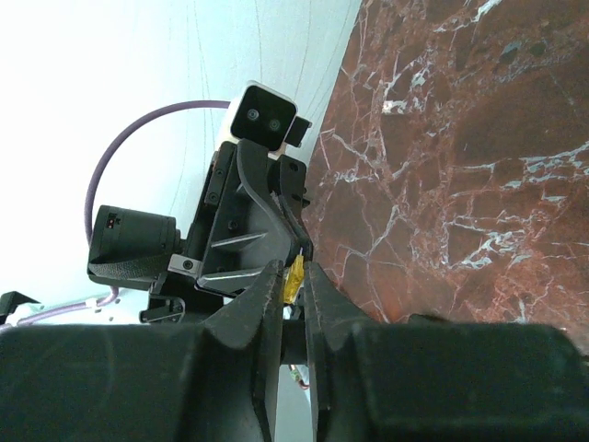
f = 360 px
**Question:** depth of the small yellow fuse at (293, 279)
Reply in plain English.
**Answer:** Measured from the camera, the small yellow fuse at (293, 279) is 14.4 centimeters away.

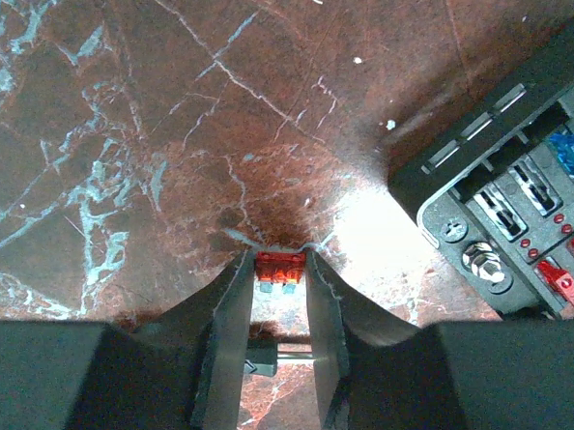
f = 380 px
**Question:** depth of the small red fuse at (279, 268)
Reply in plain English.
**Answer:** Measured from the camera, the small red fuse at (279, 268) is 14.7 centimeters away.

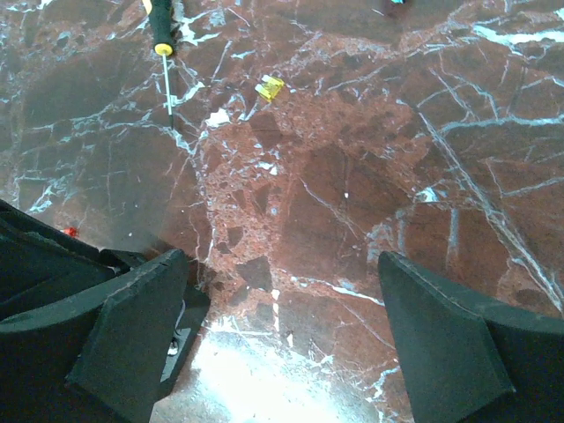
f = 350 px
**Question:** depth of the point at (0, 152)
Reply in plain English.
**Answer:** Measured from the camera, the point at (0, 152) is 37.3 centimeters away.

